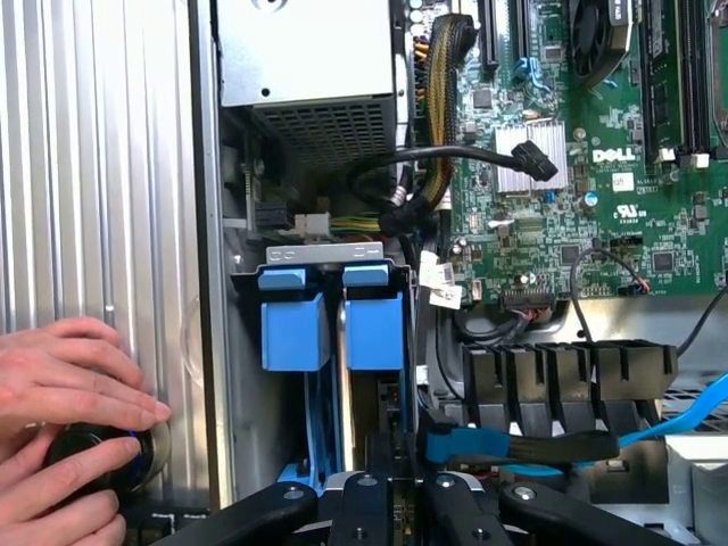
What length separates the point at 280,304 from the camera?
171 millimetres

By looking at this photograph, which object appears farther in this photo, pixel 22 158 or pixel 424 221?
pixel 22 158

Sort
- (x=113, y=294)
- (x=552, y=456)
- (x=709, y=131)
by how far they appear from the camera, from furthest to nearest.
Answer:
1. (x=113, y=294)
2. (x=709, y=131)
3. (x=552, y=456)

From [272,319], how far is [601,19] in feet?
0.762

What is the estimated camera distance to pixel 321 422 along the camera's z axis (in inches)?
7.72

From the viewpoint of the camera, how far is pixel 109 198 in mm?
350

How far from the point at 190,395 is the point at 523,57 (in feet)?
1.108

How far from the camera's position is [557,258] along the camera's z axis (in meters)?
0.297

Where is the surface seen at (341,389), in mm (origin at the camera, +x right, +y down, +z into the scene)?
(-8, 44, 176)

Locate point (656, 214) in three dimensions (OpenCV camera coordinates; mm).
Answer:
(193, -42, 291)

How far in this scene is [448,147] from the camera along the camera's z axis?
0.716ft

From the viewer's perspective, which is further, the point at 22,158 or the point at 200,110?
the point at 22,158

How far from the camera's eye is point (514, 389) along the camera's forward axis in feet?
0.742

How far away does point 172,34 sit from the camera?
0.348m

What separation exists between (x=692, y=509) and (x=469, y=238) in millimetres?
185

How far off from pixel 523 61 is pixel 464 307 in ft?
0.538

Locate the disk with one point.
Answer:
(374,330)

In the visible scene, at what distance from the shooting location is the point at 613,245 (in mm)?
289
